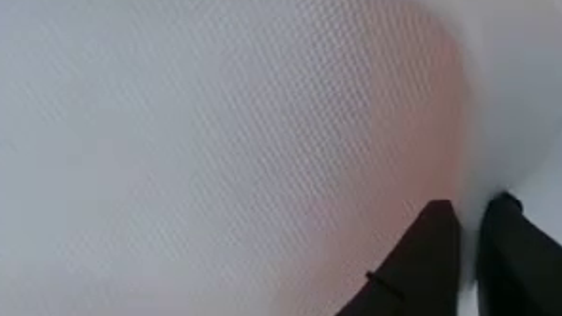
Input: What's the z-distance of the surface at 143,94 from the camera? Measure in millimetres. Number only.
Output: 162
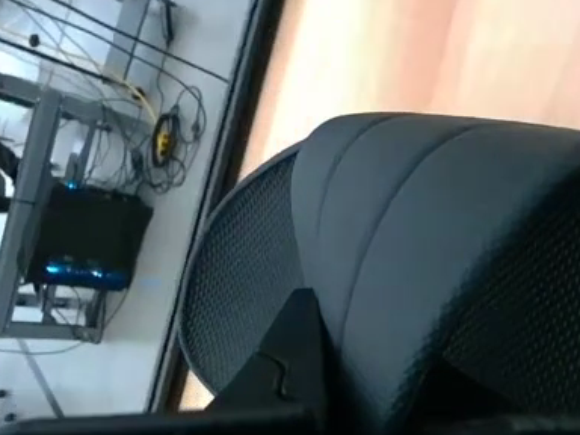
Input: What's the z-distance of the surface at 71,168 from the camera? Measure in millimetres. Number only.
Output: 2581
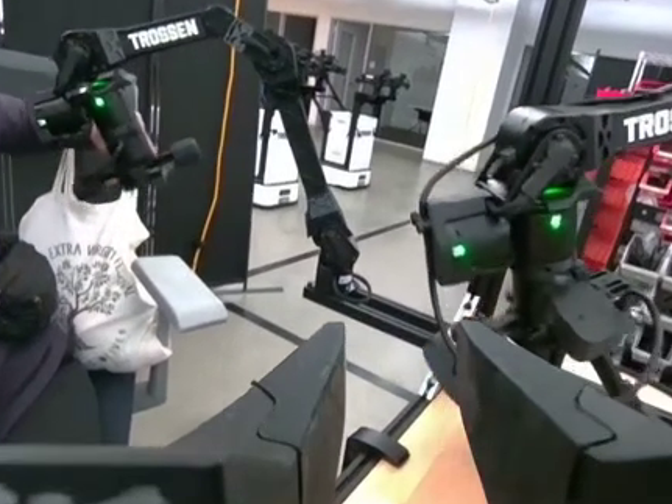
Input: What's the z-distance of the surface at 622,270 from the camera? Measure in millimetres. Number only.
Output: 1956
